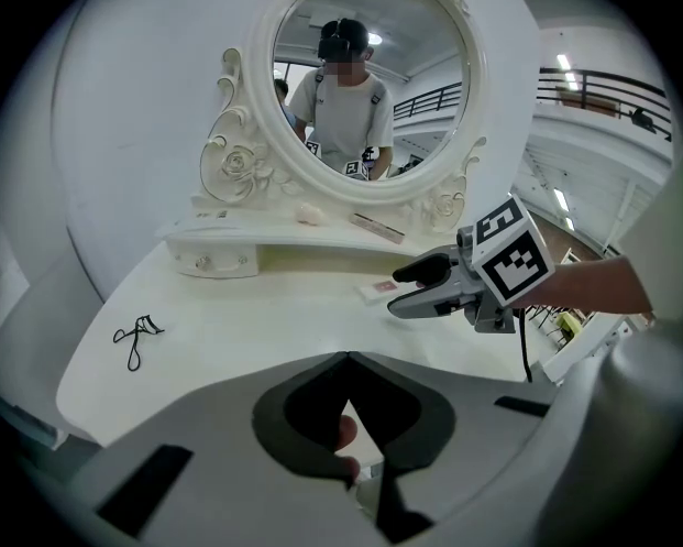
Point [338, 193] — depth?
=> 32.6cm.
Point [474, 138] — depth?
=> 27.8cm.
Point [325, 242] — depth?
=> 27.9cm.
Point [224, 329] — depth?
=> 19.7cm.
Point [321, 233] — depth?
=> 29.2cm.
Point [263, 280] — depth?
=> 29.4cm.
